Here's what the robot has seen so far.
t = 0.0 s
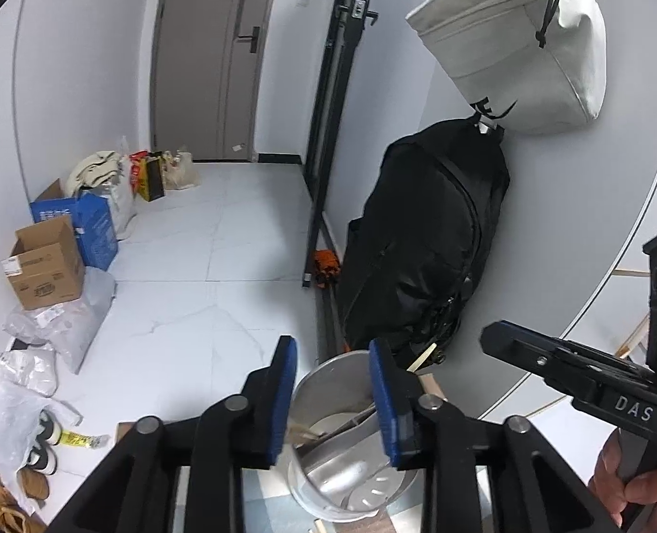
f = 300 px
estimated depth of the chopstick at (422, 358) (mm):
215
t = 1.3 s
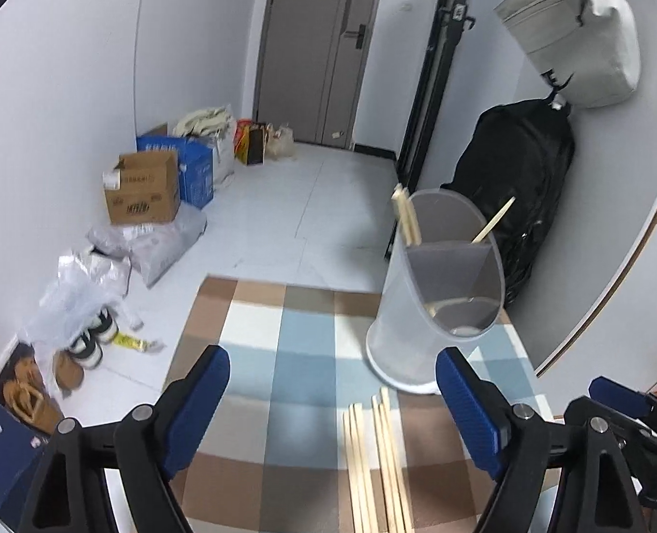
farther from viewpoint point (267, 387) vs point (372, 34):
point (372, 34)
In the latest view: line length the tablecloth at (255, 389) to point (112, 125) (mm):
1111
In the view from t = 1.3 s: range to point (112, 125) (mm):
796
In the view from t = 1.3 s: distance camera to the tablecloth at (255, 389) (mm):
262
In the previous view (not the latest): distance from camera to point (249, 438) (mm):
68
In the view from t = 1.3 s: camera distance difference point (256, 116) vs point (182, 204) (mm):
1173
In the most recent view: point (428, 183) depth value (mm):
1282
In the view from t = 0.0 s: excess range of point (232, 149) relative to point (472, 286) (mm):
1733
